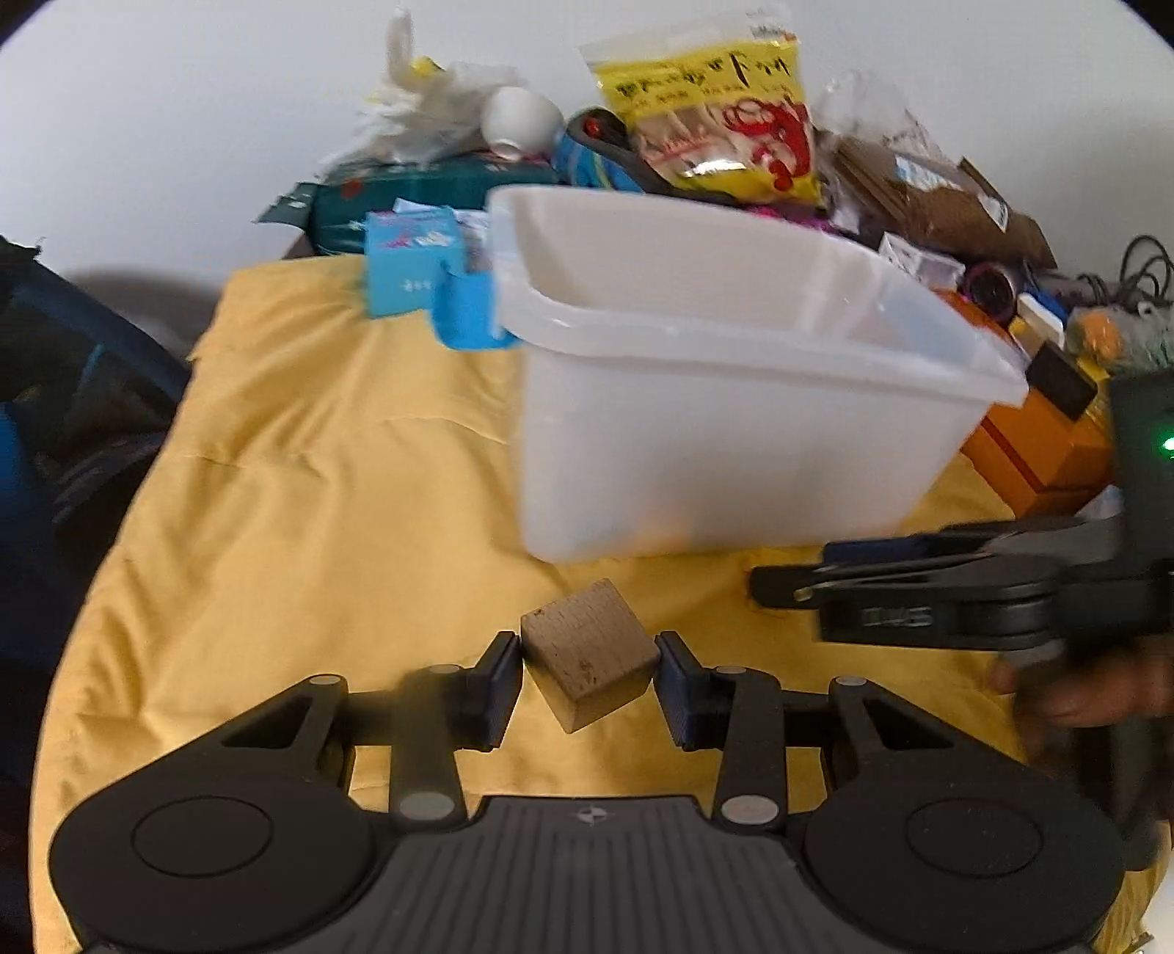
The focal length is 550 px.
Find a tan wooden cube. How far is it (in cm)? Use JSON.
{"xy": [588, 650], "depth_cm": 13.3}
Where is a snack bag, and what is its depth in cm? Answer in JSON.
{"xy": [715, 114], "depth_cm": 46.6}
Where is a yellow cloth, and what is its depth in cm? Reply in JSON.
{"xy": [323, 508], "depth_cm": 24.8}
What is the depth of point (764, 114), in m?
0.450
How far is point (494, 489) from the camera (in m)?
0.271
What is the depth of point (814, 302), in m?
0.331
